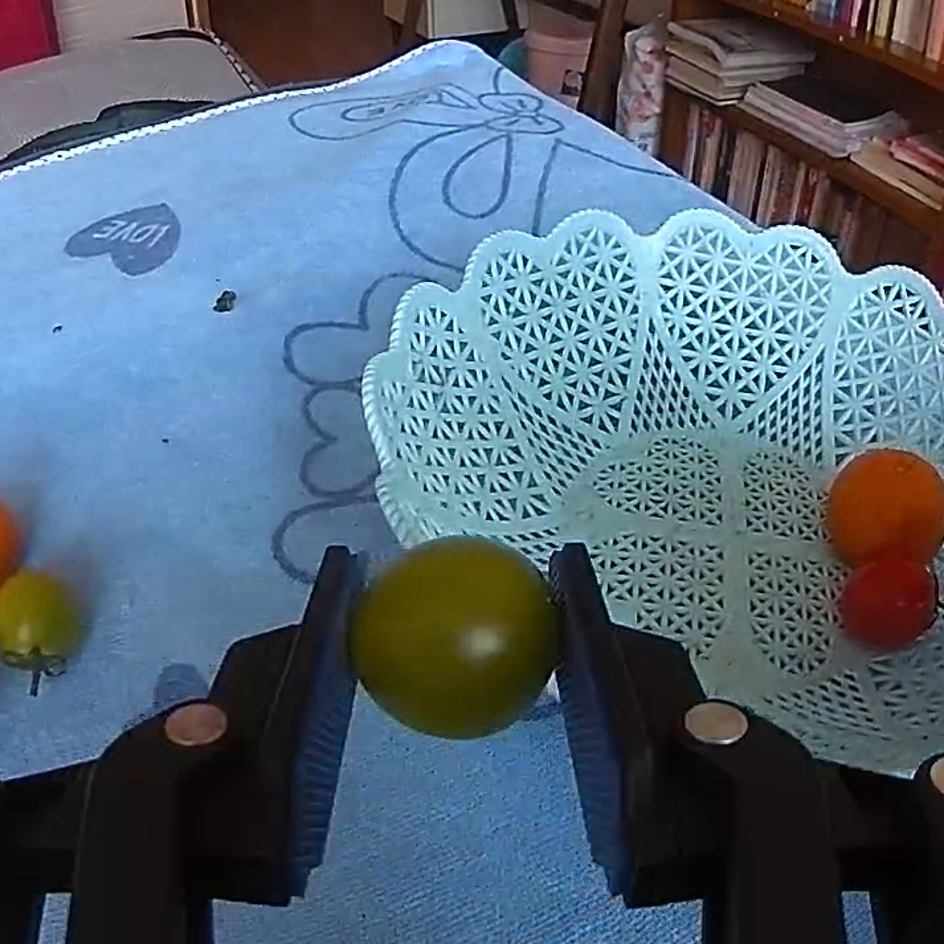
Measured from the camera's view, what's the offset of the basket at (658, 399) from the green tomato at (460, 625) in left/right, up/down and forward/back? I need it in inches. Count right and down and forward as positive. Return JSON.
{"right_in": 2.8, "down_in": -0.8, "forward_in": 6.9}
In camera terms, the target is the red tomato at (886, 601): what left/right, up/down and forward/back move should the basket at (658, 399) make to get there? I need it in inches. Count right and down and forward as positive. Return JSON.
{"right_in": 1.7, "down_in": 2.0, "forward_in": -3.5}
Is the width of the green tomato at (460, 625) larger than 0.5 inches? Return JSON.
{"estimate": true}
